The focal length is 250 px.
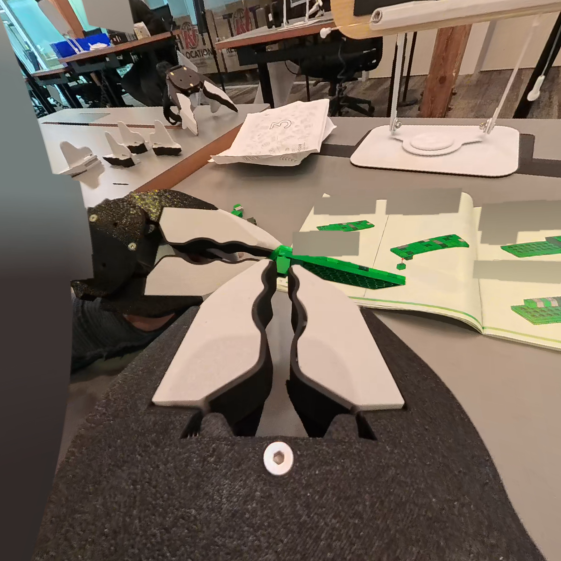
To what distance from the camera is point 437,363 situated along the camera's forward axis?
0.192 meters

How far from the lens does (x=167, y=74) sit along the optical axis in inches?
21.87

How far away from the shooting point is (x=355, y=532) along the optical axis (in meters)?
0.040

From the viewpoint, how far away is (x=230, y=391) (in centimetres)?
6.5

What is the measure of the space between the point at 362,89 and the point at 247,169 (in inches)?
131.80

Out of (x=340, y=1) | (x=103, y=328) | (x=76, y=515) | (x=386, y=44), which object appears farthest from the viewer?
(x=386, y=44)

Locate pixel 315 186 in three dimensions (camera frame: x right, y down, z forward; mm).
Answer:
(56, -149, 399)

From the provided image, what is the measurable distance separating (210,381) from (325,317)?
4.4 centimetres

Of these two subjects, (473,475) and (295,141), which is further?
(295,141)

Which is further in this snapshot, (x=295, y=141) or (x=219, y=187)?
(x=219, y=187)

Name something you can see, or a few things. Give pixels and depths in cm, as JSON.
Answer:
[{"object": "instruction booklet", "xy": [435, 277], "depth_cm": 22.7}, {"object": "green plate assembly", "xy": [348, 270], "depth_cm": 16.4}]

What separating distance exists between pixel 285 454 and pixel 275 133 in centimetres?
49.5

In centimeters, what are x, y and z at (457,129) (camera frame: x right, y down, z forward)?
(30.0, -25.7, 43.1)

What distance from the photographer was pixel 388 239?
281 millimetres

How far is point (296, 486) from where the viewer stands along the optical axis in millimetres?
45

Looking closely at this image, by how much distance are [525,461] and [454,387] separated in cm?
4.9

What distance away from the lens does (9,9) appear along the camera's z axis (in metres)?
3.579

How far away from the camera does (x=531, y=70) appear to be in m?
2.464
